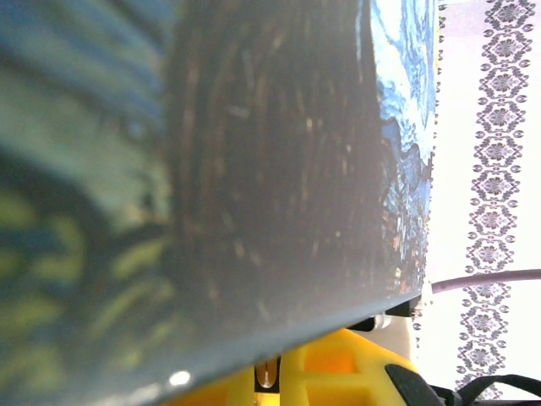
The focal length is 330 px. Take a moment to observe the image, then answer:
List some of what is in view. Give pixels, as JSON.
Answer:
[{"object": "tin", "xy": [254, 169]}]

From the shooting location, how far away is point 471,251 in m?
0.582

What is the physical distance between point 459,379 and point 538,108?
19.03 inches

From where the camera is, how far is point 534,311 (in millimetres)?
540

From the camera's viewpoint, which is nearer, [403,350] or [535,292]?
[403,350]

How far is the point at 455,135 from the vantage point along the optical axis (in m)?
0.600

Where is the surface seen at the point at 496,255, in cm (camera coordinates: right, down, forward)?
(39.8, 8.5, 56.6)

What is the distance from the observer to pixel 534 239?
0.544m

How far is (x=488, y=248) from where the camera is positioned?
57.1 centimetres

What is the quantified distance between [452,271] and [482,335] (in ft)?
0.382

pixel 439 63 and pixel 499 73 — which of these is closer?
pixel 499 73

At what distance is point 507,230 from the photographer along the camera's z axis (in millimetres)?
561

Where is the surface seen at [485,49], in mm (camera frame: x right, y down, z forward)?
(393, -278, 585)

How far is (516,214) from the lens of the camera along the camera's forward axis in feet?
1.823

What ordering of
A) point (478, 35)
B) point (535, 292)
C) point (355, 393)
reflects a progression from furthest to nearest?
point (478, 35), point (535, 292), point (355, 393)

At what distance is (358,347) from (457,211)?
0.618m

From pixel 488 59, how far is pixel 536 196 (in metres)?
0.253

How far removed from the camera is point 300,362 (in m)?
0.064
